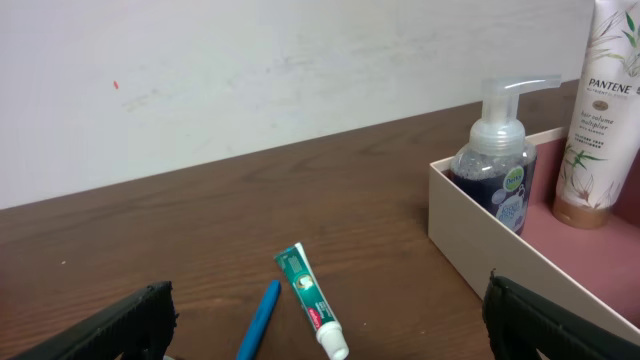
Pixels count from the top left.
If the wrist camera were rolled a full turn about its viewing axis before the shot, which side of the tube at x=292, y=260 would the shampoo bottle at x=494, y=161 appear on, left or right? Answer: Right.
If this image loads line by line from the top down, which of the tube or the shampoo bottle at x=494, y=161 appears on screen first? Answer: The shampoo bottle.
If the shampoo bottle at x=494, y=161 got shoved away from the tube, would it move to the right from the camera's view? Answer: Yes.
